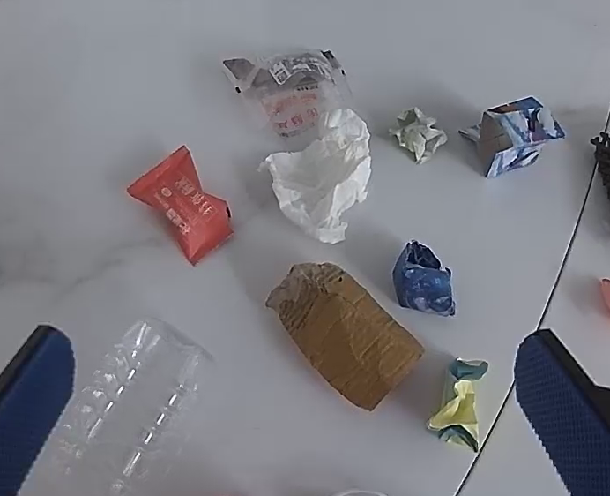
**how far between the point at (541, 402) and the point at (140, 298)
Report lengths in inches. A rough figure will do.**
13 inches

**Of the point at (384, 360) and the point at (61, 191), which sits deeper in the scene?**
the point at (61, 191)

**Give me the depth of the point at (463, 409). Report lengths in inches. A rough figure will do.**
12 inches

